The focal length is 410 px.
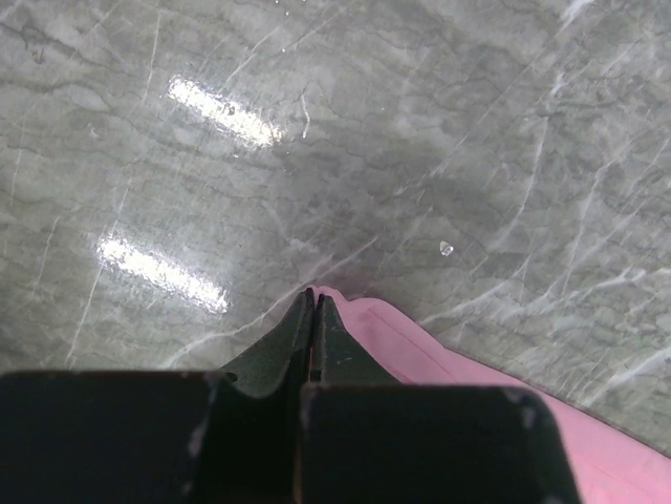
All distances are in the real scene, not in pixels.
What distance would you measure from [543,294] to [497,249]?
3.6cm

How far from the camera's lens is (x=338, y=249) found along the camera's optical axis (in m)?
0.188

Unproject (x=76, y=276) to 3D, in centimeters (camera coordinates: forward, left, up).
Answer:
(17.7, 11.3, -1.0)

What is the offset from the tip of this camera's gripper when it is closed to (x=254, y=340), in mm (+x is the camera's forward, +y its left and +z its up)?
(43, 31, -23)

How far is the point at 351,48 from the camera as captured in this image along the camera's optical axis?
0.559 ft

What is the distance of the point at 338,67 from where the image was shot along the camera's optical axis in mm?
171

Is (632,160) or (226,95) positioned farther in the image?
(632,160)

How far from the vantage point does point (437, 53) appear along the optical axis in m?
0.174

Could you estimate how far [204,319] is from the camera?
0.188 m

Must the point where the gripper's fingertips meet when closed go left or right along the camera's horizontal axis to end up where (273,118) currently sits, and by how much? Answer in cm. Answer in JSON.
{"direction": "left", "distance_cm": 2.0}

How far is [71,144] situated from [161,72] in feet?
0.155

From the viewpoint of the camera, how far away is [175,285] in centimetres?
18.3

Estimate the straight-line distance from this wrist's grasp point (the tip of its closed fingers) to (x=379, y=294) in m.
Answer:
0.052

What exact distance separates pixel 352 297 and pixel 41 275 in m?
0.137

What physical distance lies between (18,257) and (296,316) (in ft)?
0.447

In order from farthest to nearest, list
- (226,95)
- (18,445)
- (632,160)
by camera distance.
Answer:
1. (632,160)
2. (226,95)
3. (18,445)

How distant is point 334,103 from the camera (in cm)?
17.4

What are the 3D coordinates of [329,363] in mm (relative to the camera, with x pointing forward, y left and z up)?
(85, 1, -22)

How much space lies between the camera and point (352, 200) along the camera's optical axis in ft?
0.602

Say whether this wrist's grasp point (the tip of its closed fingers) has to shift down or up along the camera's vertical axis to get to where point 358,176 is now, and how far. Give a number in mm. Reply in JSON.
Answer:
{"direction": "up", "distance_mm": 52}

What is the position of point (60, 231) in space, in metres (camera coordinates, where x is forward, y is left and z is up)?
(0.173, 0.116, 0.010)

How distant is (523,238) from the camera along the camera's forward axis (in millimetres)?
196

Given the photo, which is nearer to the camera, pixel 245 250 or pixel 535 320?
pixel 245 250

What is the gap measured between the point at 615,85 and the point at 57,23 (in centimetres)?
23.8

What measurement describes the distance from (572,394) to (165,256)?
0.219 m

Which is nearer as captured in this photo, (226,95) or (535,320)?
(226,95)

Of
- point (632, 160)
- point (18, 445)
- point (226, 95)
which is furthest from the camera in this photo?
point (632, 160)
